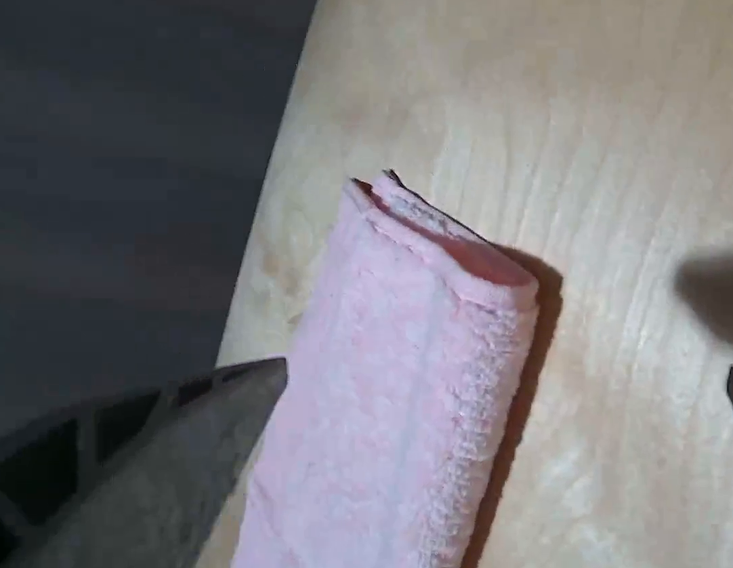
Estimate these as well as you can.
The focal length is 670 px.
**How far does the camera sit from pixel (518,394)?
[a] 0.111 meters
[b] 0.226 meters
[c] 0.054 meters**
[b] 0.226 meters

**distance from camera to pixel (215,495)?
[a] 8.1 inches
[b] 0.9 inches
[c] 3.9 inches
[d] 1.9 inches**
[c] 3.9 inches

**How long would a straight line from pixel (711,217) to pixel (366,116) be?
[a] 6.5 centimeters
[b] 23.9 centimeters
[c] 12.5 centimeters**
[b] 23.9 centimeters

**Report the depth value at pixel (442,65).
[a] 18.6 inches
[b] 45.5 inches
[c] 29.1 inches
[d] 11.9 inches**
[d] 11.9 inches

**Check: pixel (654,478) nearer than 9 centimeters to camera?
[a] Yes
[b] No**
[b] No

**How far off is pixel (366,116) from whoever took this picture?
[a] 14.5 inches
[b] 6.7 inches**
[a] 14.5 inches

